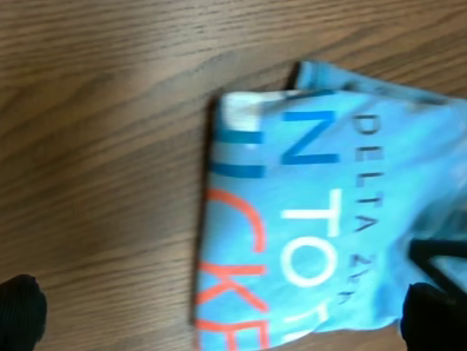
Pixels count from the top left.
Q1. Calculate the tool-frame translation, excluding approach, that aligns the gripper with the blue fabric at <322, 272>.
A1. 7.4cm right, then 12.7cm down

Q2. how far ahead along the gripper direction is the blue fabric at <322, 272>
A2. around 14.8cm

